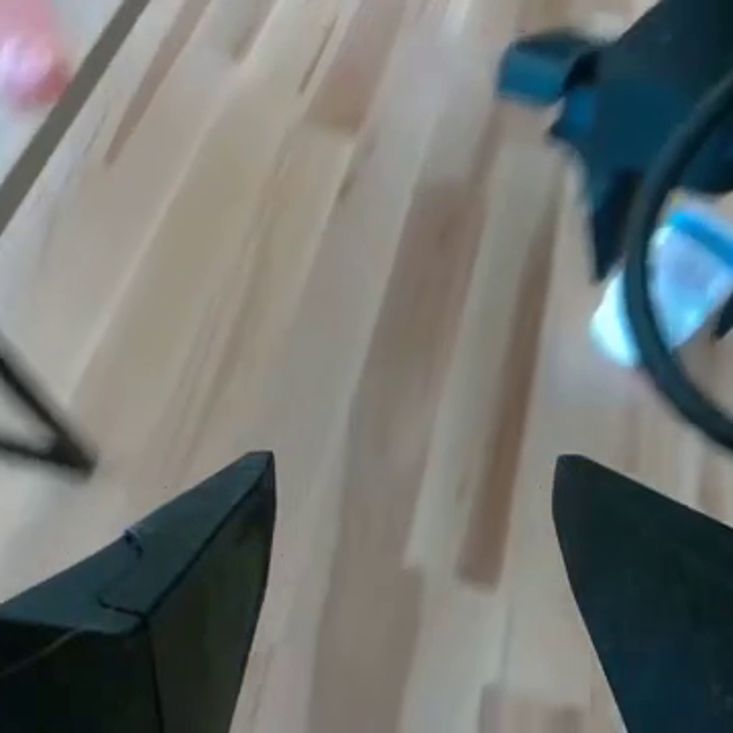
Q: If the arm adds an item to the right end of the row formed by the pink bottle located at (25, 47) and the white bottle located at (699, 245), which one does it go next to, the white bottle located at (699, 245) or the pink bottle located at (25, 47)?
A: The white bottle
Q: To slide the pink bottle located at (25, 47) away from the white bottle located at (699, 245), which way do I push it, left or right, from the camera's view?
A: Left
